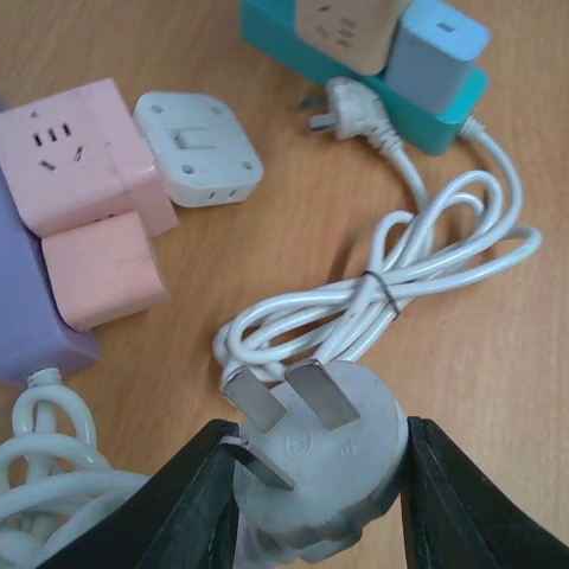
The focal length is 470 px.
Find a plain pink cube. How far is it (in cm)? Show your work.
Position in the image: (104, 275)
Edges: (52, 288), (155, 254)
Apparent size = √((155 - 52)² + (288 - 254)²) = 108 px
True size ≈ 4.3 cm
Distance = focal length × true size / apparent size = 470 × 4.3 / 108 = 18.7 cm
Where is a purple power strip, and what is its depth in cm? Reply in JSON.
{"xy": [20, 337], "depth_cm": 18.4}
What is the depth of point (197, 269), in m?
0.251
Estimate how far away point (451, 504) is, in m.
0.068
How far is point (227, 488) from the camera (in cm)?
8.5
